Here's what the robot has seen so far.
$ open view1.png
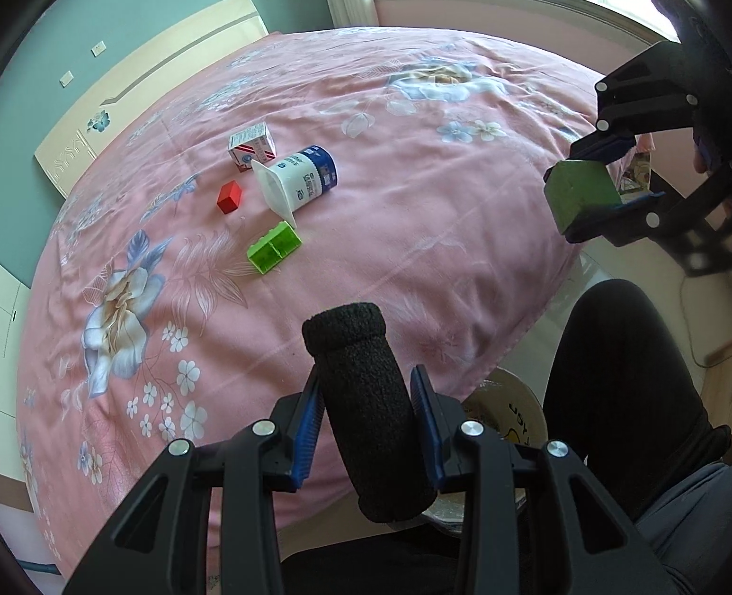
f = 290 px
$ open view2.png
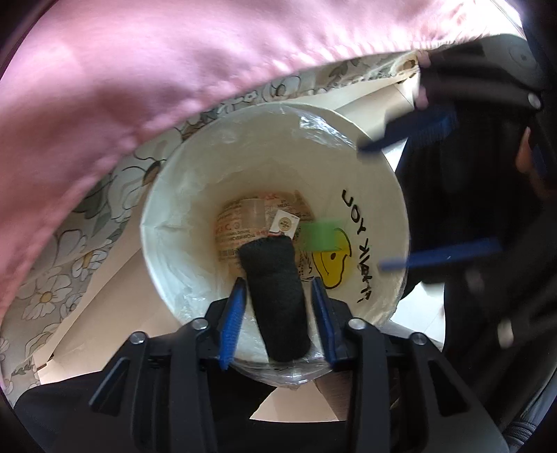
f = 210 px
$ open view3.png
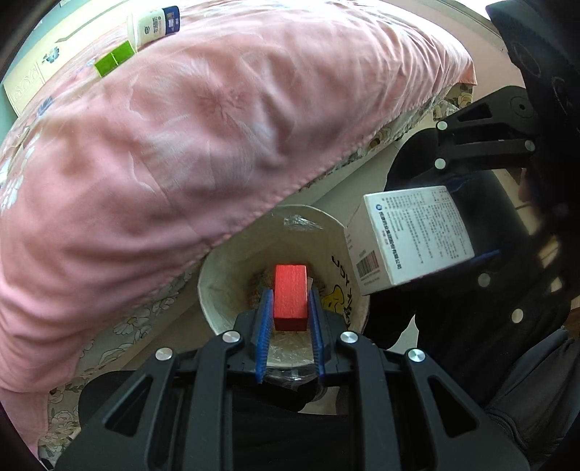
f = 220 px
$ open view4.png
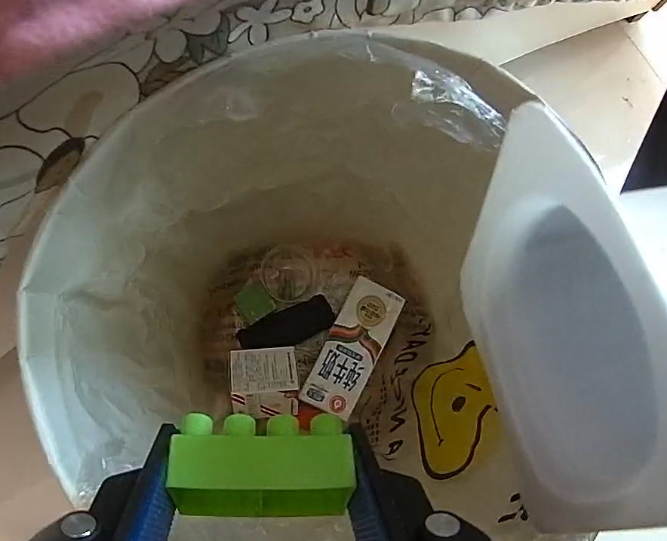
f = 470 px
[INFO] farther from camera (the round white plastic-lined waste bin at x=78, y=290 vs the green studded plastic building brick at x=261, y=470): The round white plastic-lined waste bin
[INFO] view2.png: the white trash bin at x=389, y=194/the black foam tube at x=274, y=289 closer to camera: The black foam tube
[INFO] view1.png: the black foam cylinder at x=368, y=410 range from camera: 0.090 meters
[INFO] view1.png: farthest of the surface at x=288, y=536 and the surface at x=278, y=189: The surface at x=288, y=536
